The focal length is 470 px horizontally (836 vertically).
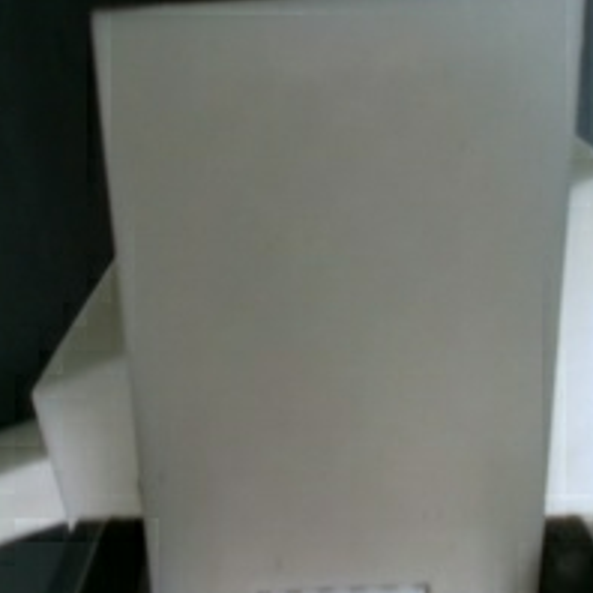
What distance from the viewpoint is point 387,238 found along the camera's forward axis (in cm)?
6.8

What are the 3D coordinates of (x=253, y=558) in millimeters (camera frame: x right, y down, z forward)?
(-7, 24, 76)

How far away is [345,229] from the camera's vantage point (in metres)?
0.068

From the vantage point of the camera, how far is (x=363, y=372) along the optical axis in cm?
7.1

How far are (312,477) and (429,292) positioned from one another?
0.024 m

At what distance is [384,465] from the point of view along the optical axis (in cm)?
7.3

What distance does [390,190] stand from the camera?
66 mm

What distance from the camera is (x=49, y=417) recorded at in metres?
0.124

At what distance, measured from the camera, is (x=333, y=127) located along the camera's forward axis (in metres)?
0.065

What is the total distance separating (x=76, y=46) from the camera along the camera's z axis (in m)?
0.217

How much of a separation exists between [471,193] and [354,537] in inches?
1.37

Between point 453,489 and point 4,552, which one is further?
point 4,552

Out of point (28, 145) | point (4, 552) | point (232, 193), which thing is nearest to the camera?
point (232, 193)

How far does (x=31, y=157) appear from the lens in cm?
22.8

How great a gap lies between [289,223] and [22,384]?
23.4cm

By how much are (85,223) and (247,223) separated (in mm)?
192

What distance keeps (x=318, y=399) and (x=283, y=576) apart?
18mm

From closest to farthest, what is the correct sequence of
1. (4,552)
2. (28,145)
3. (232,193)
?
1. (232,193)
2. (28,145)
3. (4,552)

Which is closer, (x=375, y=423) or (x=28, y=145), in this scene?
(x=375, y=423)

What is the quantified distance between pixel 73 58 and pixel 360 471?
198 millimetres

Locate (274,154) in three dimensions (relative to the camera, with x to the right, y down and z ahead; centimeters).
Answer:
(-0.3, -1.1, 6.6)

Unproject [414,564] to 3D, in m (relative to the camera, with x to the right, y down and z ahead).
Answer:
(0.019, 0.024, 0.076)

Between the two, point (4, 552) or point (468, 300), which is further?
point (4, 552)
